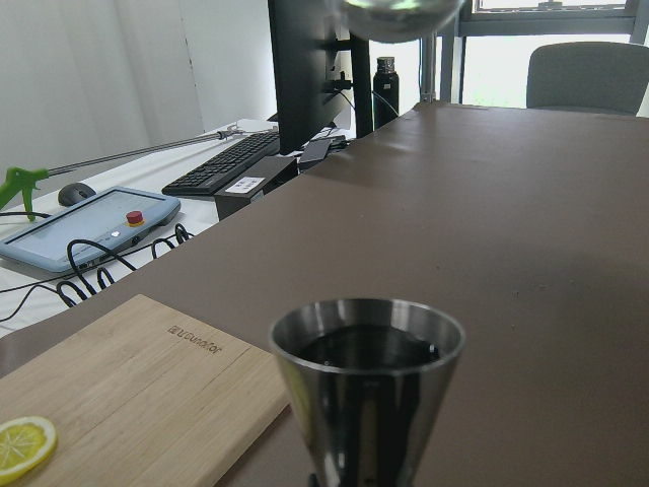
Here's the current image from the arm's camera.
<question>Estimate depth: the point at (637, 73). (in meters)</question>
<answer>1.708 meters.</answer>
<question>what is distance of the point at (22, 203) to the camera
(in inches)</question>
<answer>42.5 inches.</answer>
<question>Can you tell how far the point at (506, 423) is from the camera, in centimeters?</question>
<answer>37.0 centimeters.</answer>
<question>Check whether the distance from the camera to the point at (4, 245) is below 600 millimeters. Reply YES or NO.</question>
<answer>NO.</answer>
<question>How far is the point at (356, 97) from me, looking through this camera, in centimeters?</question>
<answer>105.7 centimeters.</answer>
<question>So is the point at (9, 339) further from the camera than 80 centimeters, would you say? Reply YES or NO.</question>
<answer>NO.</answer>
